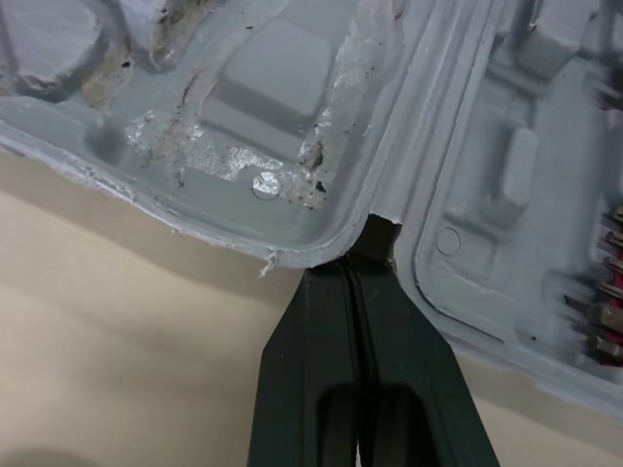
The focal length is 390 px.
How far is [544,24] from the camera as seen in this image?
119mm

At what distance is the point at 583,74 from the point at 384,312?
0.122 metres

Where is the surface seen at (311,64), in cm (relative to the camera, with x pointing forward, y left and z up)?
(10.9, 0.0, 4.7)

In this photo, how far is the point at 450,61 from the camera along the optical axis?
0.353 feet

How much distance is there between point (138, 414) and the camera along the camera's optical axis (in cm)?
9.2

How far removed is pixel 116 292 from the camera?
0.320 ft

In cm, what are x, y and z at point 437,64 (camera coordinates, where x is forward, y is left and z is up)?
(10.6, -3.5, 4.6)

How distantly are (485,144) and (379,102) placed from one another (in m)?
0.037

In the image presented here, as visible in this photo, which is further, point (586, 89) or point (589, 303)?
point (586, 89)

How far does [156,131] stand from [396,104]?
0.201 ft

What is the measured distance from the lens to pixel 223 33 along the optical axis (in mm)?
108

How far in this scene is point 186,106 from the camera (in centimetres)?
10.2

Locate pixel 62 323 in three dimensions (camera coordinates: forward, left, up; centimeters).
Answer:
(9.4, 6.1, -2.2)

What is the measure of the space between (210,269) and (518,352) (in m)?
0.081

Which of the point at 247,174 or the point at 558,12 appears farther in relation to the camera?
the point at 558,12

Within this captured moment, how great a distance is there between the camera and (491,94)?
0.395 feet

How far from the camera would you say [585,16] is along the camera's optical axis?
0.415 feet

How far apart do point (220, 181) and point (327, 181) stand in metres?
0.027

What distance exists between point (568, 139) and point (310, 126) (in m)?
0.085

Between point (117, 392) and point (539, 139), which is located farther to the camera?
point (539, 139)

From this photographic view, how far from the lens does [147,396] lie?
0.093 metres
